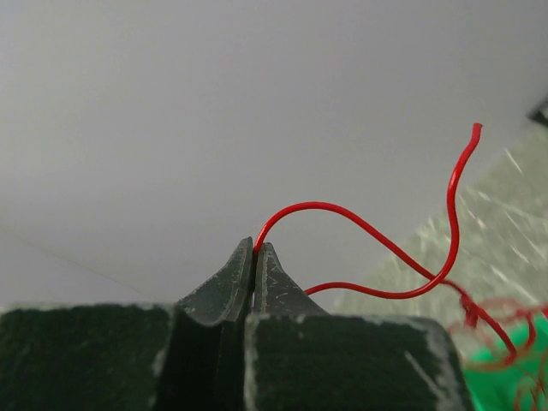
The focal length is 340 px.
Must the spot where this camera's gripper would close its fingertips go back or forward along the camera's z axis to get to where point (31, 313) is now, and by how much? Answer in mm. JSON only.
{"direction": "back", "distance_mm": 115}

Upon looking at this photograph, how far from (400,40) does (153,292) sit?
648 mm

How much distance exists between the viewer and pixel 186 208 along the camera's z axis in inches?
23.98

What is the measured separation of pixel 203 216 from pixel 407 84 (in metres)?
0.414

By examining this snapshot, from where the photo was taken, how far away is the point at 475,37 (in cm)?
50.9

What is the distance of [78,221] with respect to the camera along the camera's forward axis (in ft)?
1.983

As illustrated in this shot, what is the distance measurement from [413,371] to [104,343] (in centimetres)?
2.9

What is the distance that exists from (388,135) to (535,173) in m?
0.242

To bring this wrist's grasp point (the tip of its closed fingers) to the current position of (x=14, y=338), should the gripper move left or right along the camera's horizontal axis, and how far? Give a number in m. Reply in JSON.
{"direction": "left", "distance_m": 0.019}

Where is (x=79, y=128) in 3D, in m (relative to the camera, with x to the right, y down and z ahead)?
(-0.306, -0.124, 0.524)

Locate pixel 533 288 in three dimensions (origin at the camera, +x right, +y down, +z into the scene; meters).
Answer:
(0.359, 0.112, 0.455)

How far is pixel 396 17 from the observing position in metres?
0.484

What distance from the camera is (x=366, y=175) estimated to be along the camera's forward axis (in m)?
0.610

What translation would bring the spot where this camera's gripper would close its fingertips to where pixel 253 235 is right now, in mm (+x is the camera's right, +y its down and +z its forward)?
(-31, 35, 503)

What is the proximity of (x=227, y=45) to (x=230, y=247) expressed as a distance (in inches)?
14.15

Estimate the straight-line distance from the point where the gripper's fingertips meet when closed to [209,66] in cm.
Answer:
42.4

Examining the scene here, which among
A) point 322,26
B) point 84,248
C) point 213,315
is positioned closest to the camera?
point 213,315

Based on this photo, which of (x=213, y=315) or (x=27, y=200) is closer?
(x=213, y=315)

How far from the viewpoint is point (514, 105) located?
570mm

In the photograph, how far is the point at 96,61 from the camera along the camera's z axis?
47.9cm

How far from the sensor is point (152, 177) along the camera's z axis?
0.575 m

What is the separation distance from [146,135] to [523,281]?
605 mm

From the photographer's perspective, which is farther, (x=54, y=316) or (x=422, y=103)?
(x=422, y=103)

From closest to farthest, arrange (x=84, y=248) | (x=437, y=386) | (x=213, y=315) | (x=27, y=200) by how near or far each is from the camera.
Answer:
(x=437, y=386), (x=213, y=315), (x=27, y=200), (x=84, y=248)

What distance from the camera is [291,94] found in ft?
1.726

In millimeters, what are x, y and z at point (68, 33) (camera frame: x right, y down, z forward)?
(-283, -241, 460)

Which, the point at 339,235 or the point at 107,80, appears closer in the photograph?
the point at 107,80
